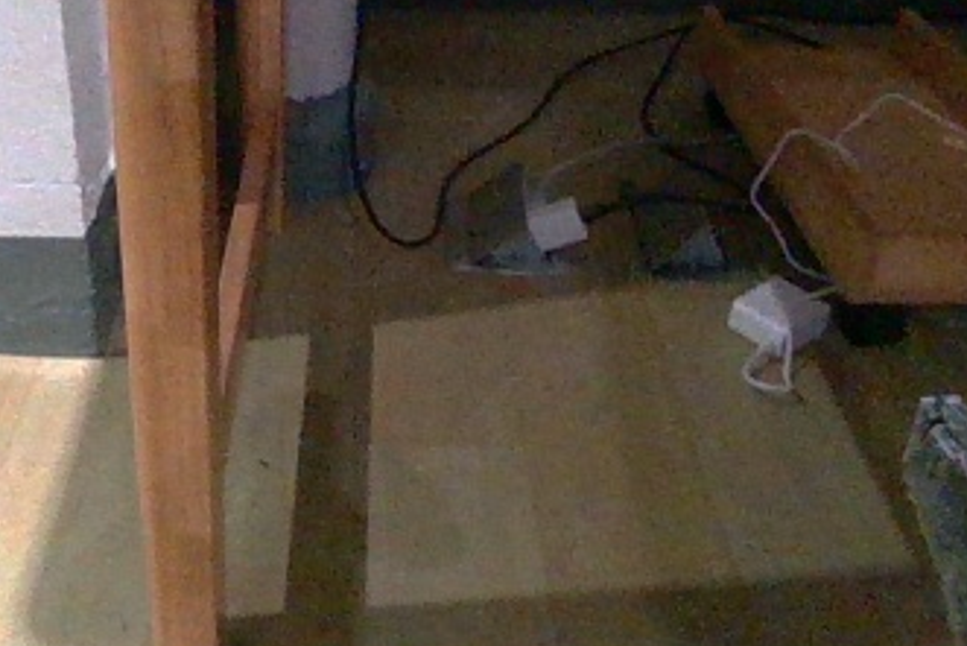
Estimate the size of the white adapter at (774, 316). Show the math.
Real size ~ 6.3 cm
Endpoints: (740, 297), (814, 338)
Size in pixels = sqrt((814 - 740)**2 + (338 - 297)**2) = 85 px
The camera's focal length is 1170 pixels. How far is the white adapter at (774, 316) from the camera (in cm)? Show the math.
Distance = focal length * real size / size in pixels = 1170 * 6.3 / 85 = 86.7 cm
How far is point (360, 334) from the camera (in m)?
0.92
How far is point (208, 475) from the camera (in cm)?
53.6
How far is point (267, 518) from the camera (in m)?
0.76
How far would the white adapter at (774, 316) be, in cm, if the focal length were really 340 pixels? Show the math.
Distance = focal length * real size / size in pixels = 340 * 6.3 / 85 = 25.2 cm
